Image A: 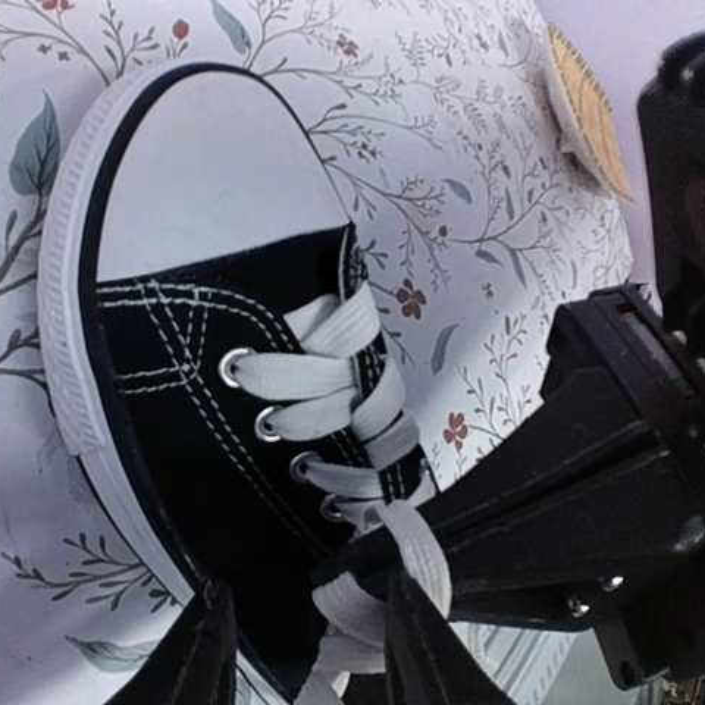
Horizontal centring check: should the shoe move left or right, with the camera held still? right
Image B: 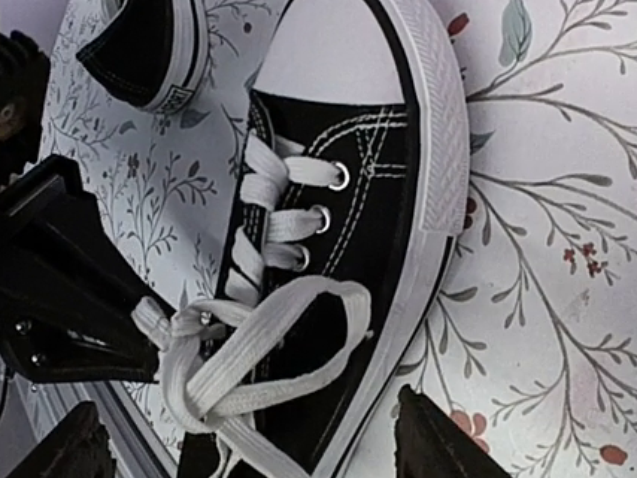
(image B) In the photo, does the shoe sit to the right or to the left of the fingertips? left
